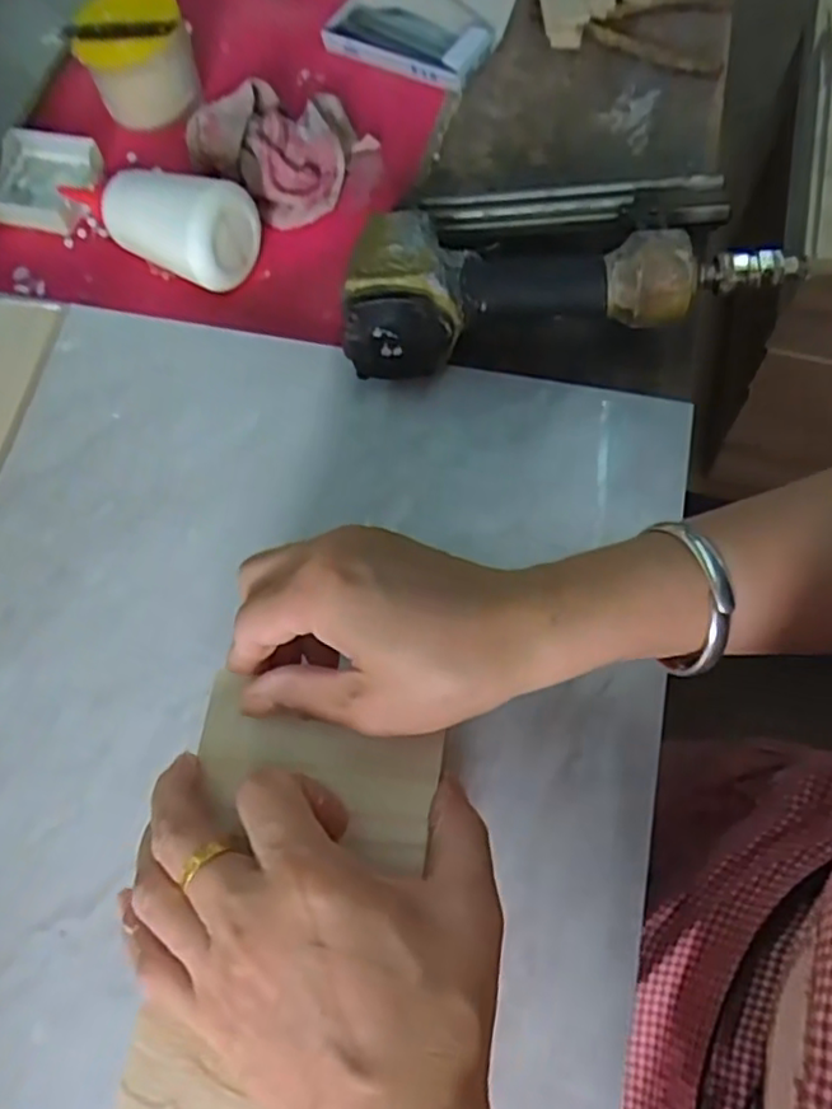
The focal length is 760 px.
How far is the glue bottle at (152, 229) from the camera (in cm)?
50.9
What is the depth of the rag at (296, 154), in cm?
54.3
